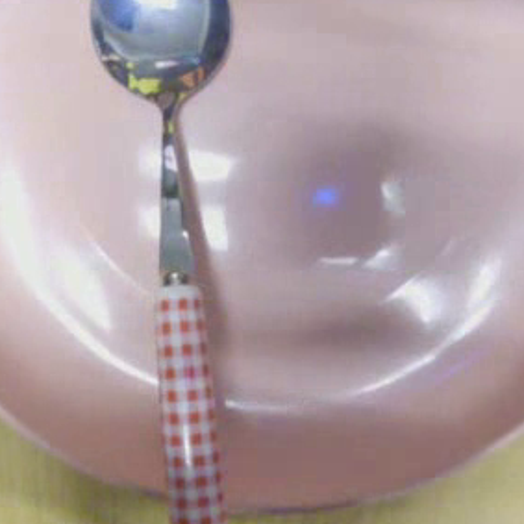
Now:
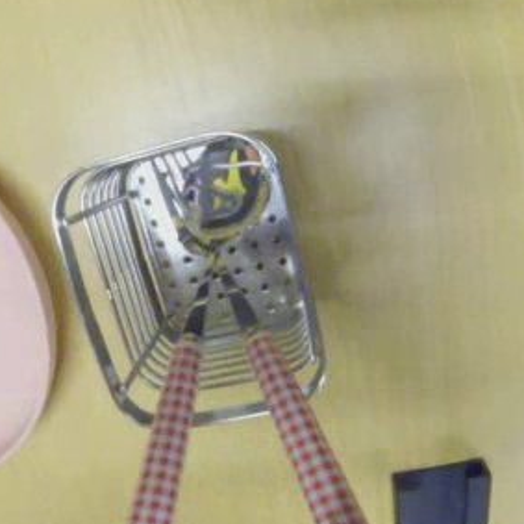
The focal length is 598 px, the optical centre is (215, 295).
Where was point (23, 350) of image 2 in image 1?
out of view
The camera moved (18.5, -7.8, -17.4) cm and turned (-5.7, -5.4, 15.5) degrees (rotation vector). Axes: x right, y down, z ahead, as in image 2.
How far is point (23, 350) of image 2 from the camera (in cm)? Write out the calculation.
Match in image 1: out of view, so can't triangulate
Estimated depth ≈ 30.1 cm
